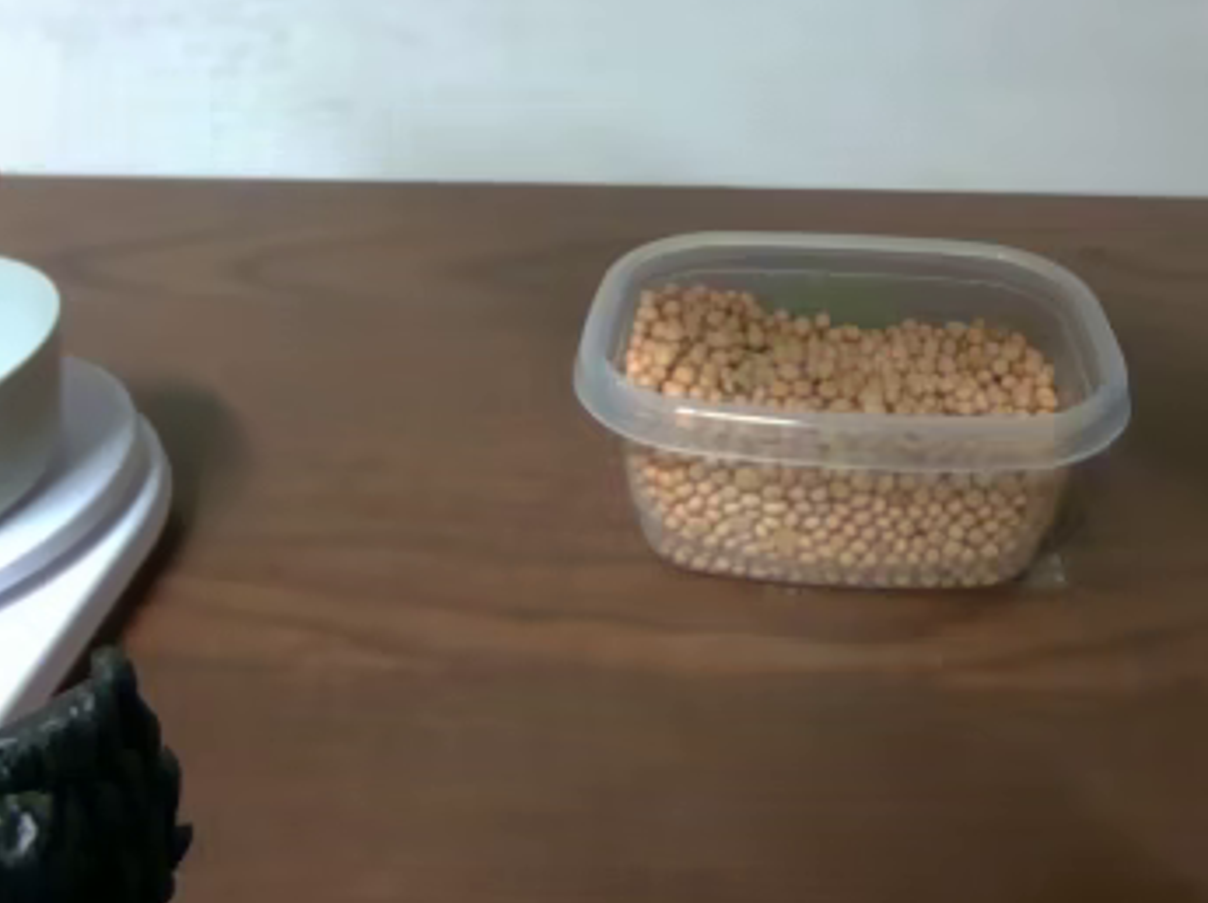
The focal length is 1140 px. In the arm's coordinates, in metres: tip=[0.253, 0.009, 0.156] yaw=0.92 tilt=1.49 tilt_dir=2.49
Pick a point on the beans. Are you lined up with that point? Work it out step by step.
Beans: at (845, 372)
Where the gripper would land if lowered vertically: below the image
Error right in the image: about 0.042 m
Error up in the image: about 0.247 m
Image right, in the arm's axes = (cos(yaw), sin(yaw)) = (cos(0.92), sin(0.92)) = (0.606, 0.796)
Image up, in the arm's axes = (-sin(yaw), cos(yaw)) = (-0.796, 0.606)
Move = error right * image right + error up * image up = 0.042 * (0.606, 0.796) + 0.247 * (-0.796, 0.606) = (-0.171, 0.183) m
New position = tip + move = (0.253, 0.009) + (-0.171, 0.183) = (0.082, 0.192) m
Distance to move = sqrt((-0.171)^2 + 0.183^2) = 0.250 m
Lined up (within 0.02 m)? 0.250 >= 0.02, so no
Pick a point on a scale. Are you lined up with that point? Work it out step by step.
Scale: at (15, 600)
Where the gripper would land if lowered vertically: below the image
Error right in the image: about -0.192 m
Error up in the image: about 0.173 m
Image right, in the arm's axes = (cos(yaw), sin(yaw)) = (cos(0.92), sin(0.92)) = (0.606, 0.796)
Image up, in the arm's axes = (-sin(yaw), cos(yaw)) = (-0.796, 0.606)
Move = error right * image right + error up * image up = -0.192 * (0.606, 0.796) + 0.173 * (-0.796, 0.606) = (-0.254, -0.048) m
New position = tip + move = (0.253, 0.009) + (-0.254, -0.048) = (-0.001, -0.039) m
Distance to move = sqrt((-0.254)^2 + (-0.048)^2) = 0.258 m
Lined up (within 0.02 m)? 0.258 >= 0.02, so no
